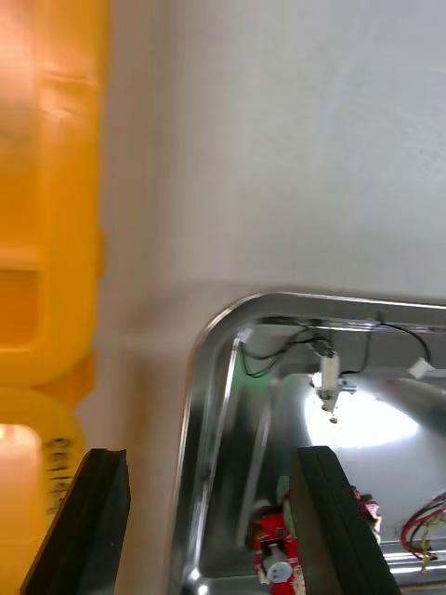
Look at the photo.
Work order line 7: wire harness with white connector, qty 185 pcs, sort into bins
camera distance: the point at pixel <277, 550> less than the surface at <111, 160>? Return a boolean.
False
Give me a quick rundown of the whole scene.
A shiny metal tray sits at the lower right on a pale grey surface, holding a black cable with white connectors, some coloured wires and a red part with a silvery round piece. Bright orange-yellow plastic containers run down the left side. Two dark gripper fingers reach in from the bottom edge.
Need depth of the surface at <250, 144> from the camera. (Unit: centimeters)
16.9 cm.
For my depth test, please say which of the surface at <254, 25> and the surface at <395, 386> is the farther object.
The surface at <395, 386>.
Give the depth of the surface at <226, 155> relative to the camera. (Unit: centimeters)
17.0 cm.
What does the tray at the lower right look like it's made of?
It looks like shiny, polished metal, possibly stainless steel.
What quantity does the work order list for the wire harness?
185 pcs
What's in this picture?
A wrist-camera view of two dark gripper fingers over a shiny metal tray of wires and small parts, with orange-yellow plastic bins to the left.
